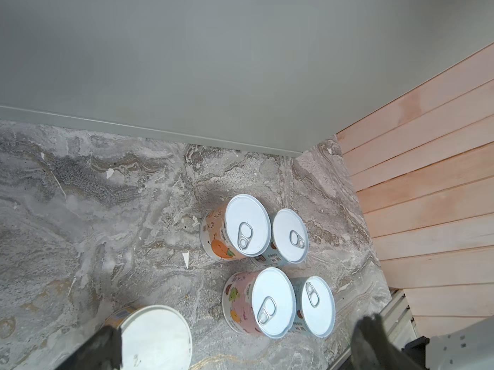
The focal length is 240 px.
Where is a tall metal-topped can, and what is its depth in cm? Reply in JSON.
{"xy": [236, 224], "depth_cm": 28.9}
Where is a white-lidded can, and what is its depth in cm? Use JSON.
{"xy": [316, 311], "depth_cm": 33.0}
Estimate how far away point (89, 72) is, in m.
0.204
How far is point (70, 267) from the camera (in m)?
0.228
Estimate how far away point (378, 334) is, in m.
0.082
